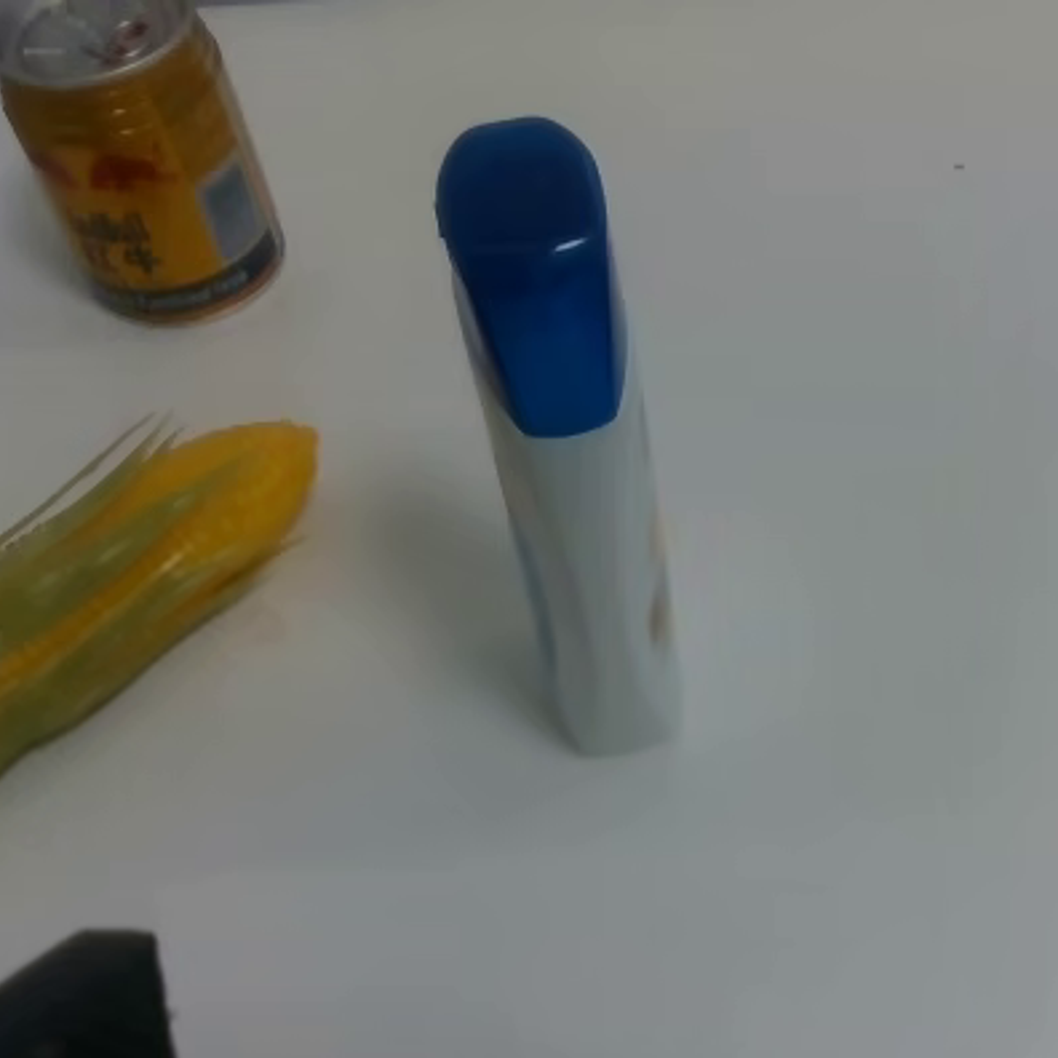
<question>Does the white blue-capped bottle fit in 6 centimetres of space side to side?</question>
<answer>Yes</answer>
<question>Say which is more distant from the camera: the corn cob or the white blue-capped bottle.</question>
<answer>The corn cob</answer>
